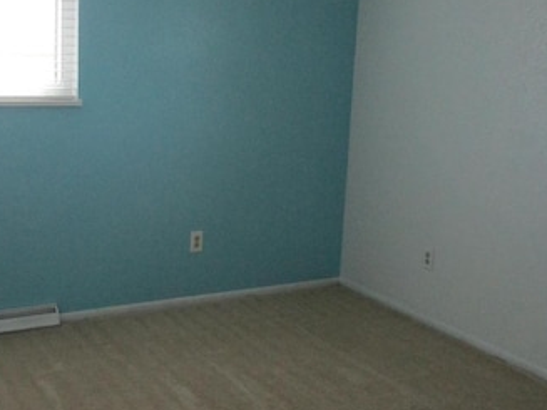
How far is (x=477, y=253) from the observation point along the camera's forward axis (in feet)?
12.8

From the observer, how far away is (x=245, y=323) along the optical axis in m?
4.05

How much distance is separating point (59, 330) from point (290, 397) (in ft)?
4.23

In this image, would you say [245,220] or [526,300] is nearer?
[526,300]

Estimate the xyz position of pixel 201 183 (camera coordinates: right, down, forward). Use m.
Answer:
(-0.41, -0.12, 4.22)

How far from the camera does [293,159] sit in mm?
4515

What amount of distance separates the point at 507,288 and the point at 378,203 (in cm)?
100

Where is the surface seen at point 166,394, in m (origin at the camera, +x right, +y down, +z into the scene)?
(-0.45, 0.79, 3.16)

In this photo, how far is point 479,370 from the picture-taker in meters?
3.64

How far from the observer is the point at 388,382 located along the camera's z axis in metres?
3.44

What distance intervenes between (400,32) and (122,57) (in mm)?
1575

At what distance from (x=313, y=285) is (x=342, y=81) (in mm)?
1277

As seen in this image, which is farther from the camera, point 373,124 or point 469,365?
point 373,124

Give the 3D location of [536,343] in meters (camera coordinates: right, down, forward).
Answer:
(1.23, 0.65, 3.65)

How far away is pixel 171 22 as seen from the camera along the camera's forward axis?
3.94 metres

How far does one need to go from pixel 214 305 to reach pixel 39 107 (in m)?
1.50

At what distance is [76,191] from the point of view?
382 cm

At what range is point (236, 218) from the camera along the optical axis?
4.39m

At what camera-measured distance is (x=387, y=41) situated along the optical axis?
436 centimetres

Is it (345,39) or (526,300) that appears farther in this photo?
(345,39)

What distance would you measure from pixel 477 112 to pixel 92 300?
2.23 meters
